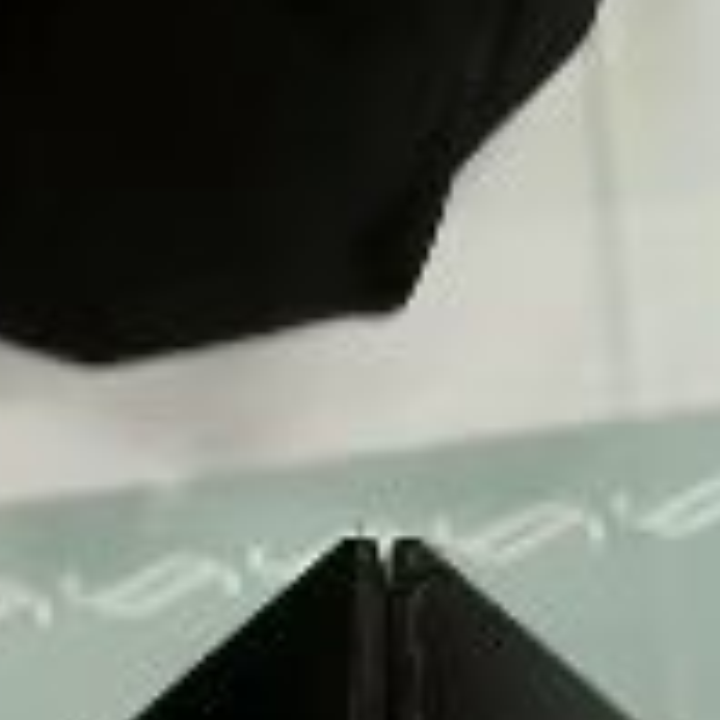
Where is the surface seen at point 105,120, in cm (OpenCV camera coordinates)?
(-4.3, -4.1, 29.6)

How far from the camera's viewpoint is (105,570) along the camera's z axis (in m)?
0.331

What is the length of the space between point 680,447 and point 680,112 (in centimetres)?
6.4

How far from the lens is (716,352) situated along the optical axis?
33.3 cm

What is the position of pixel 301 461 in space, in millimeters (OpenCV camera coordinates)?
(-11, 19, 331)

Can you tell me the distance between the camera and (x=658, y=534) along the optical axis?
336mm

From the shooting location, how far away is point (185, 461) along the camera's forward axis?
0.330 metres

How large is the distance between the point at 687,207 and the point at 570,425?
1.85 inches

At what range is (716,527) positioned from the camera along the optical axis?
1.105 feet

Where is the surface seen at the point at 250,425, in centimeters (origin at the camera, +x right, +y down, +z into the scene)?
(-2.0, 1.2, 33.0)

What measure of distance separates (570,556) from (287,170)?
0.095 m

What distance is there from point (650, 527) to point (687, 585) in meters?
0.014

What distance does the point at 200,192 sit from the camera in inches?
11.87

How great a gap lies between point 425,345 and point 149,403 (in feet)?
0.174

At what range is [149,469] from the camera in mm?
330

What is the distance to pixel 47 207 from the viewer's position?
301 mm

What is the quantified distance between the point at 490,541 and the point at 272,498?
0.043 m

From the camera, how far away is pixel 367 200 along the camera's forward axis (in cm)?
31.0
